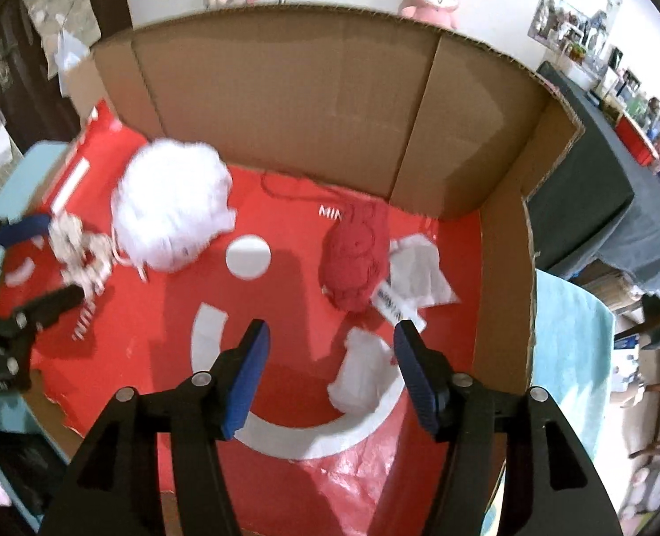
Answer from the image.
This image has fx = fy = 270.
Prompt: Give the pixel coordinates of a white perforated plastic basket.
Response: I can't spot any white perforated plastic basket.

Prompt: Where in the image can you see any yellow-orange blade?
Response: I can't spot any yellow-orange blade.

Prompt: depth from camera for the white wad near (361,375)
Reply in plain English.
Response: The distance between the lens and the white wad near (361,375) is 0.136 m.

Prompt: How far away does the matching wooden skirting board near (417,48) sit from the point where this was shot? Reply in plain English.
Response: The camera can't see the matching wooden skirting board from here.

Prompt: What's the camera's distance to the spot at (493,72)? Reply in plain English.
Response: The estimated depth of the spot at (493,72) from the camera is 0.089 m.

